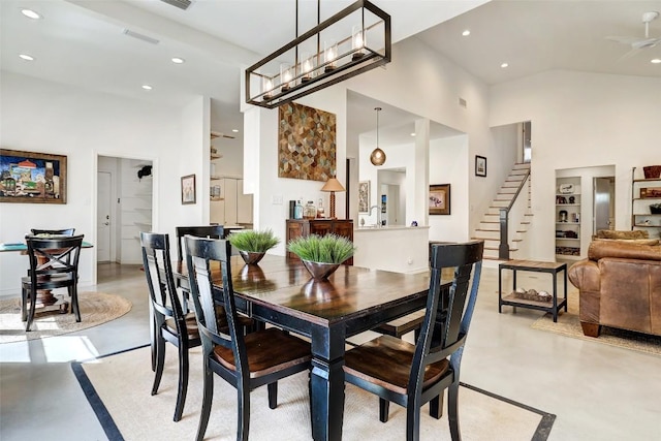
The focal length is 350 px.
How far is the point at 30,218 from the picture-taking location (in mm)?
4988

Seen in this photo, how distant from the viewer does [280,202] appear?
4.63 metres

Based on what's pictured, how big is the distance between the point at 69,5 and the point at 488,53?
7199 mm

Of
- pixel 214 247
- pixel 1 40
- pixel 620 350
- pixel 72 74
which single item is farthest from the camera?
pixel 72 74

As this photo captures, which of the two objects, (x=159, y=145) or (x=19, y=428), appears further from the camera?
(x=159, y=145)

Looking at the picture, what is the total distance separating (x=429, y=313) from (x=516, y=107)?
8929 mm

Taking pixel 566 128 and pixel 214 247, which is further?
pixel 566 128

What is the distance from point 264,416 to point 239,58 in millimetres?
3936

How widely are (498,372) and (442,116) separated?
19.2 ft

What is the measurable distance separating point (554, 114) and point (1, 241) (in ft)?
34.7

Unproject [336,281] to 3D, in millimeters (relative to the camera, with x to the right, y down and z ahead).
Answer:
(32, 341, 1975)

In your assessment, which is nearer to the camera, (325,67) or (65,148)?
(325,67)

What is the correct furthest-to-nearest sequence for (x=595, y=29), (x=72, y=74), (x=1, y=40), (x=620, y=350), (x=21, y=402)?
(x=595, y=29), (x=72, y=74), (x=1, y=40), (x=620, y=350), (x=21, y=402)

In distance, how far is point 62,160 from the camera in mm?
5191

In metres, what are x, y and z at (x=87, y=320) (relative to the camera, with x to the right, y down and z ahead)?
(-2.54, 1.05, 3.68)

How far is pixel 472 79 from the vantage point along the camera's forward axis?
8.34 metres

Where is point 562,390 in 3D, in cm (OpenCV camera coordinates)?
(150, 110, 228)

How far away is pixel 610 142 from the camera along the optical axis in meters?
7.50

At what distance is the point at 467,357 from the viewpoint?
9.16ft

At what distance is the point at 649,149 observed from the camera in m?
7.09

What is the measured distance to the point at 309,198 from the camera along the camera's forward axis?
16.3 ft

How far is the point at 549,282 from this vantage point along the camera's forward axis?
5.68m

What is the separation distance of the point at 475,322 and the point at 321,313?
289cm
